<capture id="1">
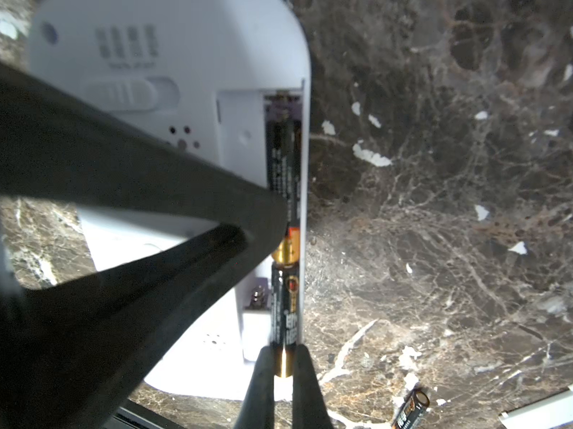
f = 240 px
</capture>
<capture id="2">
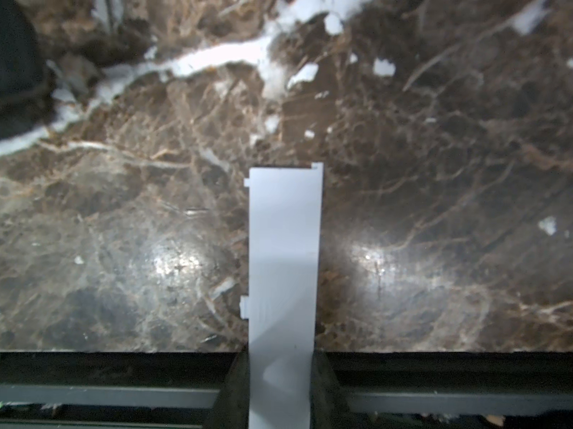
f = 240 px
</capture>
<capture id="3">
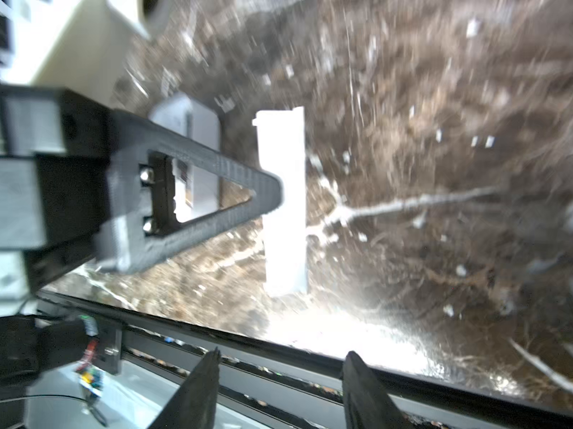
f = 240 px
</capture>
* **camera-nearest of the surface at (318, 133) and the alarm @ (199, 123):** the surface at (318, 133)
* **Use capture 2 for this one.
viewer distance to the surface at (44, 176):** 0.08 m
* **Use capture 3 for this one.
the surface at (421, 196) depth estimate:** 0.18 m
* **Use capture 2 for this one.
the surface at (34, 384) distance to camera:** 0.10 m
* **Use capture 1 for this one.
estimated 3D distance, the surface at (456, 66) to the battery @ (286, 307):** 0.11 m
